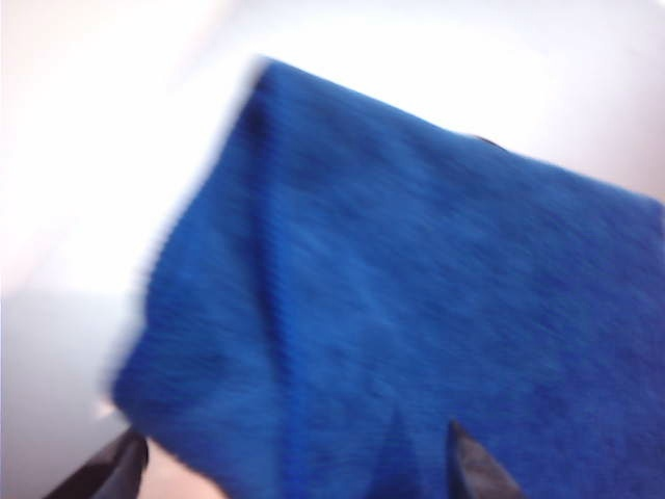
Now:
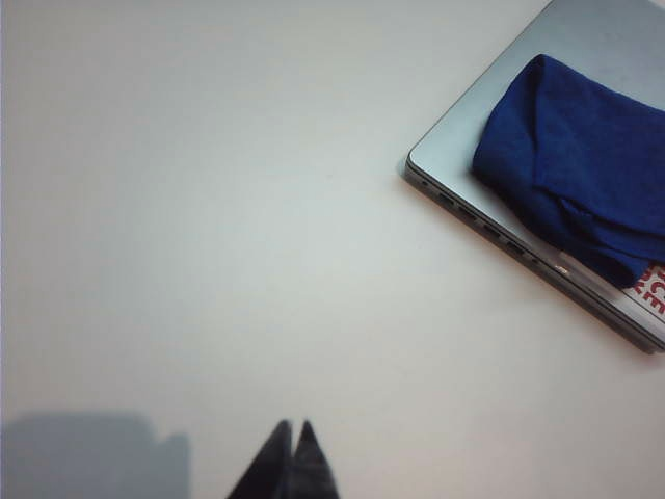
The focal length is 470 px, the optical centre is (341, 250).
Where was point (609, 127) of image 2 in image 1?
[454, 233]
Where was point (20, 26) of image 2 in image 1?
out of view
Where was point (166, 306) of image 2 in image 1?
out of view
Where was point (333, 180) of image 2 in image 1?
out of view
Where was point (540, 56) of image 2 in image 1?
[270, 70]
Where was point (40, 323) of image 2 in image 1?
out of view
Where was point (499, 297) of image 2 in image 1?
out of view
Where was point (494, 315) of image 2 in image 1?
out of view
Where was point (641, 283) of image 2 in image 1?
out of view
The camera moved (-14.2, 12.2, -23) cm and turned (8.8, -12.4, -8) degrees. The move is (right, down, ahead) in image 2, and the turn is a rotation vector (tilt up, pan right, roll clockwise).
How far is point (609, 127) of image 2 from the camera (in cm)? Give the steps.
Same point in image 1: (454, 233)
Lens distortion: small
Without the rotation = (454, 233) rotated by (-8.8, 12.4, 8) degrees = (567, 332)
Parallax in y = 332 - 127 = 205 px
Pixels from centre = 332 - 250 = 82 px
Depth = (focal length · move down - pixels from centre · move ahead) / parallax = (470 · 12.2 - 82 · (-23)) / 205 = (5734 - (-1886)) / 205 = 7620 / 205 = 37.2 cm
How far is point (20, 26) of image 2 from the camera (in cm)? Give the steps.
Same point in image 1: out of view, so can't triangulate
Estimated depth ≈ 39.7 cm
